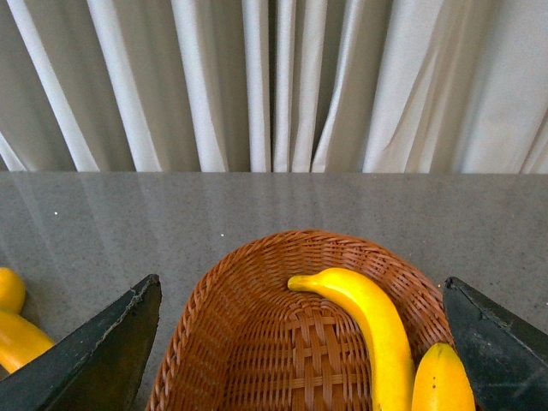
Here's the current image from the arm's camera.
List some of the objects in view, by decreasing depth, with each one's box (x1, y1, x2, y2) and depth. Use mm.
- white curtain: [0, 0, 548, 173], 586 mm
- yellow banana: [0, 267, 26, 313], 396 mm
- brown wicker basket: [146, 229, 453, 411], 343 mm
- yellow banana: [0, 309, 54, 373], 311 mm
- yellow banana: [288, 268, 414, 411], 274 mm

